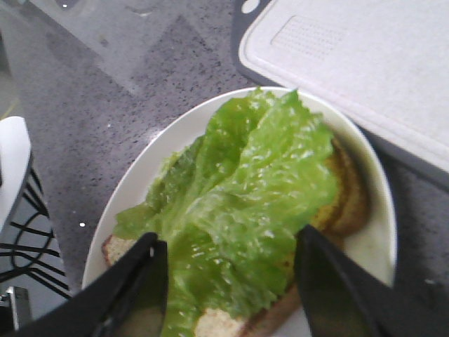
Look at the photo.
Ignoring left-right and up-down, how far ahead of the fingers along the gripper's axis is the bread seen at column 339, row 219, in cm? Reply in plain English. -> Around 2.6cm to go.
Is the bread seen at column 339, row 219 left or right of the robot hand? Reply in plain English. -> Easy: right.
